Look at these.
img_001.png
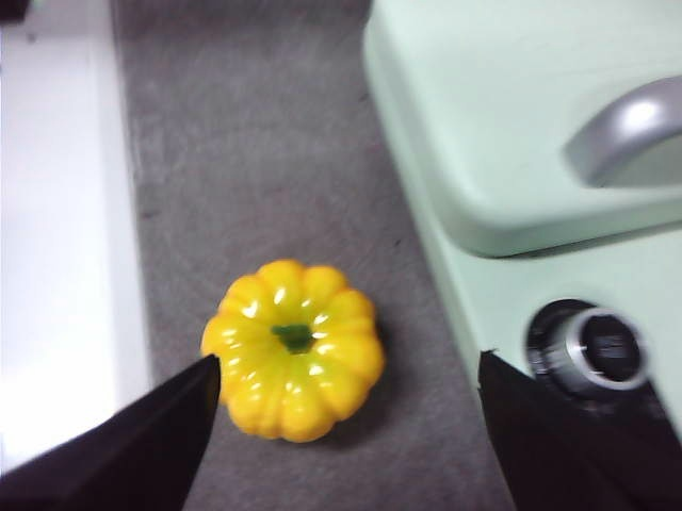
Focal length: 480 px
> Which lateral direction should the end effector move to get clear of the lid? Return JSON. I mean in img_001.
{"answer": "left"}
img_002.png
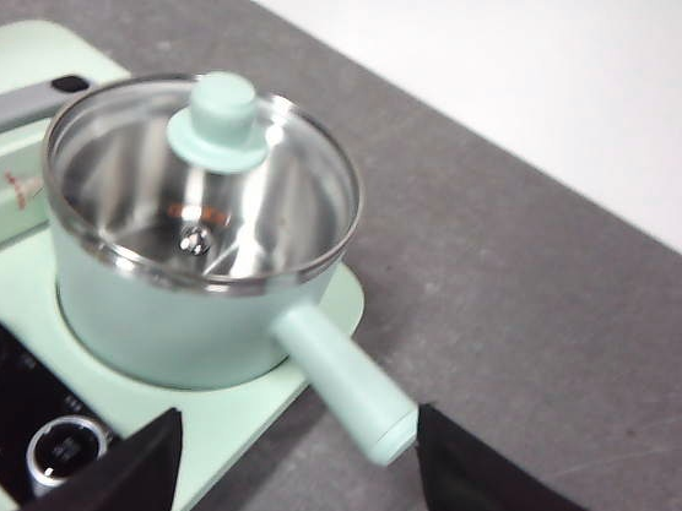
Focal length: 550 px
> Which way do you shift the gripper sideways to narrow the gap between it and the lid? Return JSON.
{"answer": "left"}
